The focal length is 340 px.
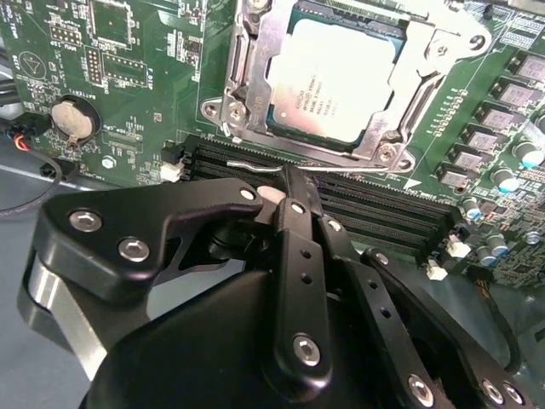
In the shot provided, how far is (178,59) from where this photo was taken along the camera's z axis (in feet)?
0.473

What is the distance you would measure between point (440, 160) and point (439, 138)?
0.040ft

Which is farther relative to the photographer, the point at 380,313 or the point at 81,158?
the point at 81,158

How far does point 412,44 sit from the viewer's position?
0.401 feet

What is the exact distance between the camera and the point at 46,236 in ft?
0.219

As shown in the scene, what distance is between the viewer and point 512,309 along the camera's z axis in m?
0.197

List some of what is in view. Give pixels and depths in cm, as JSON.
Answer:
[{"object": "motherboard", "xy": [111, 85], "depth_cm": 15.6}, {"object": "cpu", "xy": [332, 81], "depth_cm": 13.3}]

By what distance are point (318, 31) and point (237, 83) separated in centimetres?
3.9

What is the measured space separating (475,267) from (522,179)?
0.210 feet

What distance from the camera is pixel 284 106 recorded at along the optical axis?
143 mm

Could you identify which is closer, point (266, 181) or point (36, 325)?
point (36, 325)

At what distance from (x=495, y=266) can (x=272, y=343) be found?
18.8cm

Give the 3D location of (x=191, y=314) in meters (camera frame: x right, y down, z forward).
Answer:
(-0.016, 0.023, 0.068)

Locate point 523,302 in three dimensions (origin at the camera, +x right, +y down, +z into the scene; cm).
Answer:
(15.4, 6.1, 20.4)

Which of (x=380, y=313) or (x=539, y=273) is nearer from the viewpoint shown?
(x=380, y=313)

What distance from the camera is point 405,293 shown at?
0.104 m

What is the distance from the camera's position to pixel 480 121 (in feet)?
0.451

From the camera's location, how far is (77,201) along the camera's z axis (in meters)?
0.075
